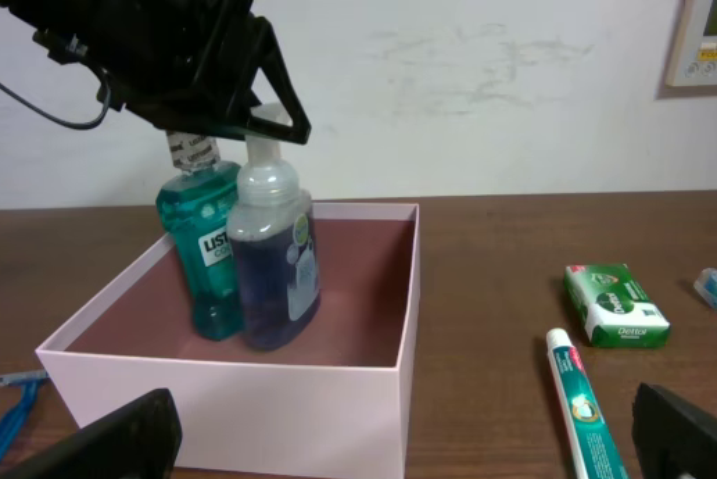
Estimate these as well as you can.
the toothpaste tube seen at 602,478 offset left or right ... 113 millimeters to the right.
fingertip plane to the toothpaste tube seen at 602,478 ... 98 millimeters.
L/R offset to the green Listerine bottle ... 141 millimeters to the left.
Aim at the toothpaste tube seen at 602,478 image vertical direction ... Down.
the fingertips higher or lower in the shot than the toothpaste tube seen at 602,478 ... Higher.
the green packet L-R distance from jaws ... 174 millimeters to the right.
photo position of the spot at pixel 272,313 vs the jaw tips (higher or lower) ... Higher.
